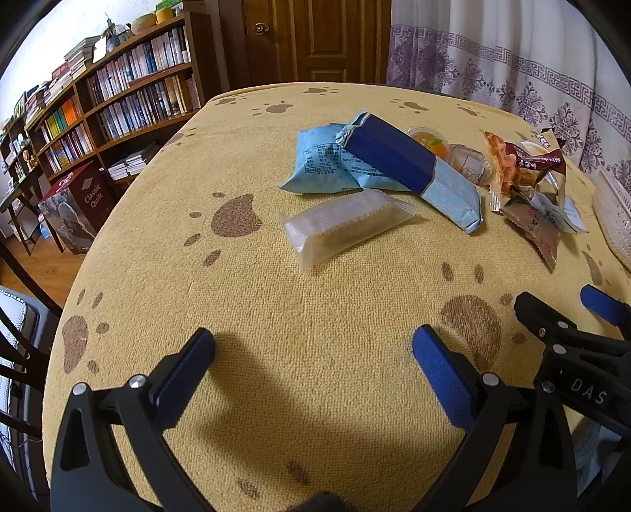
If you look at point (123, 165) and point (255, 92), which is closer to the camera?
point (255, 92)

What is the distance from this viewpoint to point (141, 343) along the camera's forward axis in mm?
108

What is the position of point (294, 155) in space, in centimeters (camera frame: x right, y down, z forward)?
(-1.8, -9.9, 21.5)

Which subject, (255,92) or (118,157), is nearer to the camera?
(255,92)

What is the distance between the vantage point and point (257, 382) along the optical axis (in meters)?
0.100

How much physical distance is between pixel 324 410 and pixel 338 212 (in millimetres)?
104

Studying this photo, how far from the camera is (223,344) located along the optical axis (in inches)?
4.37

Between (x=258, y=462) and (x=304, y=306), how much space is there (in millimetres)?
82

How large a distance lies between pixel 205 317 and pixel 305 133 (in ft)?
0.492

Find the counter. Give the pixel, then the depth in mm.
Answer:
[315,315], 120 mm

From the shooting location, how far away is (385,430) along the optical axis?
8.4 cm

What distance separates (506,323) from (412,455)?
94 mm

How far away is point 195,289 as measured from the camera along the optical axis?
130 mm

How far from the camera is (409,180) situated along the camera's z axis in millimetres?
146

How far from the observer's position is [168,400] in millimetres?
62

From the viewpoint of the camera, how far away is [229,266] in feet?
0.458

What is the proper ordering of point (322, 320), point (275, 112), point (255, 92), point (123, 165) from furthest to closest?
point (123, 165), point (255, 92), point (275, 112), point (322, 320)

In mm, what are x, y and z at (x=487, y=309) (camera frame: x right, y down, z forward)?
(104, 30, 116)
